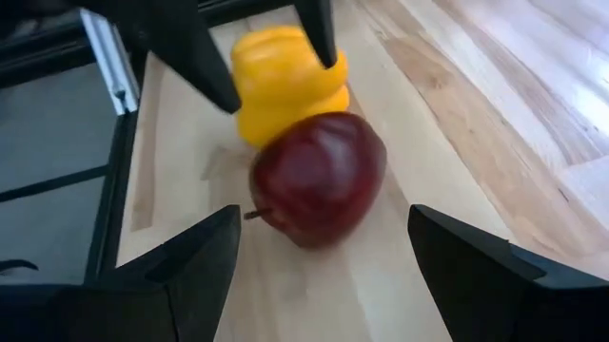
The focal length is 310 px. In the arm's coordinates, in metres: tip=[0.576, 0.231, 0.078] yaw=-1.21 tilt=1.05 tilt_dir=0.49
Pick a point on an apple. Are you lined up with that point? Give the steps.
Apple: at (318, 167)
Going straight down, the gripper lands at: (350, 286)
Error right in the picture ≈ -0.007 m
Error up in the picture ≈ 0.033 m
Picture right, in the arm's axes = (cos(yaw), sin(yaw)) = (cos(-1.21), sin(-1.21)) = (0.353, -0.936)
Picture up, in the arm's axes = (-sin(yaw), cos(yaw)) = (0.936, 0.353)
Move = error right · picture right + error up · picture up = -0.007 · (0.353, -0.936) + 0.033 · (0.936, 0.353) = (0.028, 0.018) m
Target = tip + move = (0.576, 0.231) + (0.028, 0.018) = (0.604, 0.249) m
Length of the move = √(0.028² + 0.018²) = 0.033 m
Lined up (within 0.02 m)? 0.033 ≥ 0.02, so no
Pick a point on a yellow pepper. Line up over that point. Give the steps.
Yellow pepper: at (290, 90)
Going straight down, the gripper lands at: (350, 286)
Error right in the picture ≈ -0.021 m
Error up in the picture ≈ 0.094 m
Picture right, in the arm's axes = (cos(yaw), sin(yaw)) = (cos(-1.21), sin(-1.21)) = (0.353, -0.936)
Picture up, in the arm's axes = (-sin(yaw), cos(yaw)) = (0.936, 0.353)
Move = error right · picture right + error up · picture up = -0.021 · (0.353, -0.936) + 0.094 · (0.936, 0.353) = (0.081, 0.053) m
Target = tip + move = (0.576, 0.231) + (0.081, 0.053) = (0.657, 0.284) m
Length of the move = √(0.081² + 0.053²) = 0.097 m
Lined up before the move (within 0.02 m)? 0.097 ≥ 0.02, so no
